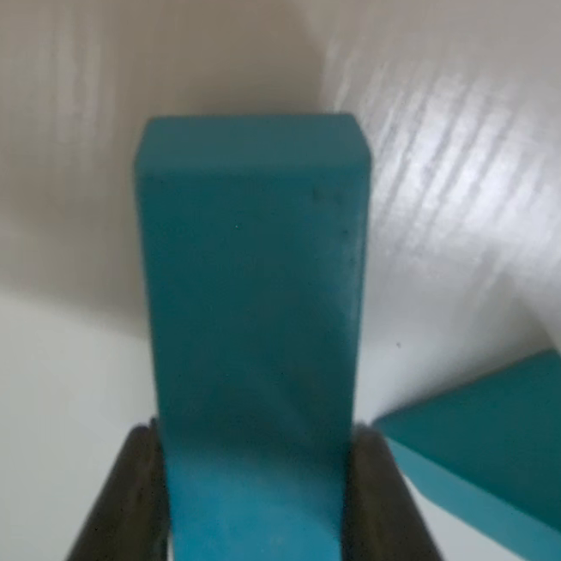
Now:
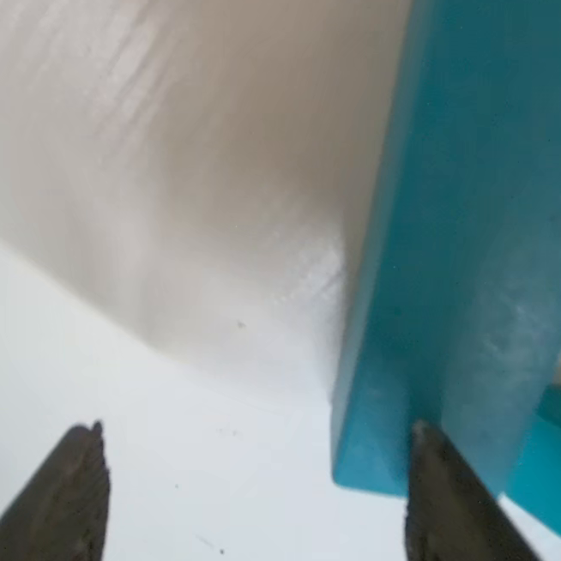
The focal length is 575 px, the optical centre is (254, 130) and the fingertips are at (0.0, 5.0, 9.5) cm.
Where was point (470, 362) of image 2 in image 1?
[280, 447]
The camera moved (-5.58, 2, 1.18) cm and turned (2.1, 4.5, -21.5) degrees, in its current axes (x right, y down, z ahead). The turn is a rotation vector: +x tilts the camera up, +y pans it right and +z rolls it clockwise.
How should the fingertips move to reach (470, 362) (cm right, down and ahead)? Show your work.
Match in image 1: (280, 447)
Lens distortion: small
Without the rotation = (280, 447) rotated by (-2.1, -4.5, 21.5) degrees = (111, 456)
Disparity in x = 111 − 470 = -359 px
Pixels from centre = 111 − 254 = -143 px
Depth = (focal length × move right − pixels from centre × move ahead) / disparity = (575 × (-5.58) − (-143) × 1.18) / (-359) = (-3208.5 − (-168.74)) / (-359) = -3039.76 / (-359) = 8.5 cm
Right of the camera ≈ 3.2 cm
Down from the camera ≈ 3.2 cm
From the fingertips = (right, down, depth) − fingertips = (3.2, 3.2, 8.5) − (0.0, 5.0, 9.5) = (3.2, -1.8, -1.0) cm
Between the fingers? no
